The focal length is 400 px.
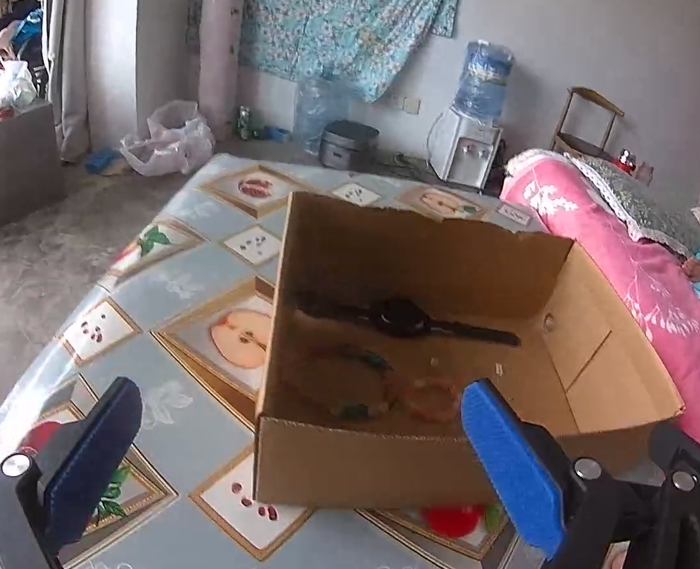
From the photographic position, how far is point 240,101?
1978 millimetres

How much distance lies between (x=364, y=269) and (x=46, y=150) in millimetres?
1408

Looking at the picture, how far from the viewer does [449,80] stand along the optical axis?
1.899 m

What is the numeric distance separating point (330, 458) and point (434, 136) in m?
2.152

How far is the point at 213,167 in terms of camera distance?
59.9cm

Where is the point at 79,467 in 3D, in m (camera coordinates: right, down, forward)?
(-0.058, 0.041, 0.065)

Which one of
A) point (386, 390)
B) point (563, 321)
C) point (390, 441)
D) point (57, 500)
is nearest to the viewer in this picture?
point (57, 500)

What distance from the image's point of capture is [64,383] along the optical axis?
255 mm

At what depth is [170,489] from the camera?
0.222m

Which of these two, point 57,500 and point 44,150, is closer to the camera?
point 57,500

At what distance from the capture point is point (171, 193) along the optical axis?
1.432 m

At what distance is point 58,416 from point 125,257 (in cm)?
22.0

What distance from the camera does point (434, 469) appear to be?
0.659 ft

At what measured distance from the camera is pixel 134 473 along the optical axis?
0.222m

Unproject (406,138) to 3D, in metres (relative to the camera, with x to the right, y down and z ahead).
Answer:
(0.332, -0.814, 2.124)

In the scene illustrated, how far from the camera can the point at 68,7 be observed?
3.398 ft

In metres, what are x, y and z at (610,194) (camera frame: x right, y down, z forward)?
(0.604, -0.197, 0.752)

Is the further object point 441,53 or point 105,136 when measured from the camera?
point 441,53

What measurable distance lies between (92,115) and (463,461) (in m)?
1.986

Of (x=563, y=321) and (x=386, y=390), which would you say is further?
(x=563, y=321)

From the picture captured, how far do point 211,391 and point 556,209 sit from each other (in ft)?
2.394

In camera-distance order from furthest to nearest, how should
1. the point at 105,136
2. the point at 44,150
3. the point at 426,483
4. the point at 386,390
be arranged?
1. the point at 105,136
2. the point at 44,150
3. the point at 386,390
4. the point at 426,483

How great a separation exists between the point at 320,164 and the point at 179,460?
5.698ft
